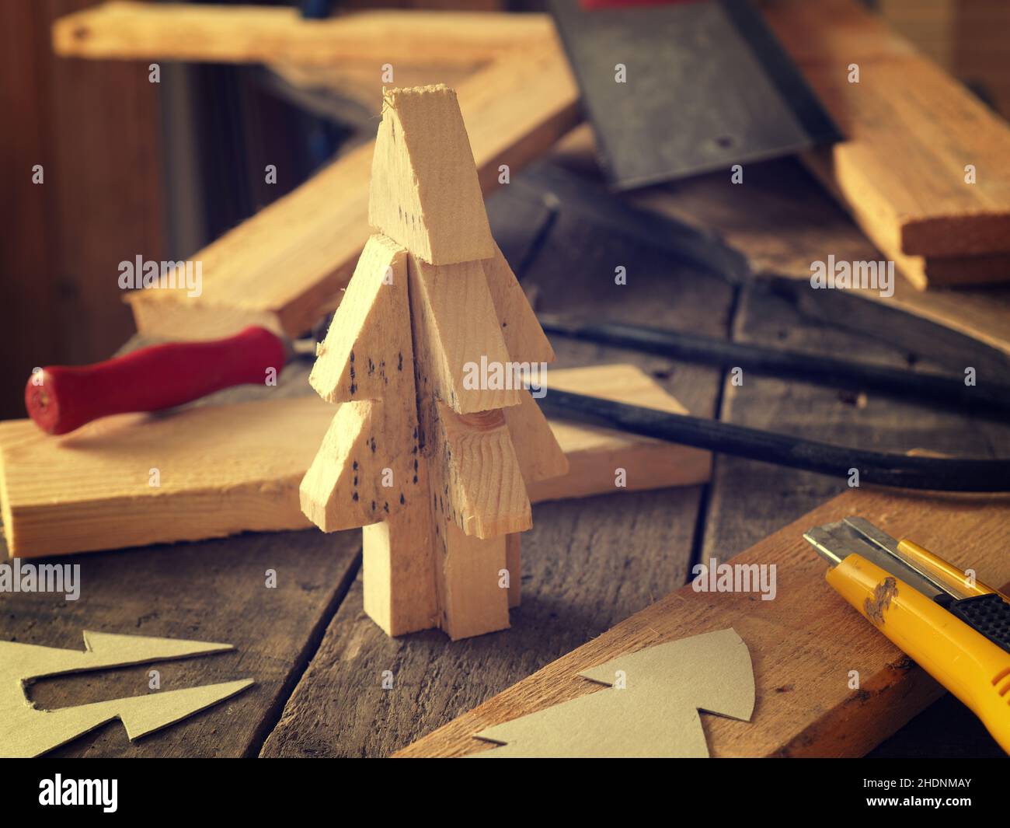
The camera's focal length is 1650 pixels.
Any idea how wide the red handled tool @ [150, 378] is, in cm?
2.4 cm
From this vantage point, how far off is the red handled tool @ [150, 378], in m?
0.626 m
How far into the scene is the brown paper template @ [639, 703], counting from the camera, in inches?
18.8 in
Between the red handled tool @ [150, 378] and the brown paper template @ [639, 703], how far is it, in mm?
249 mm
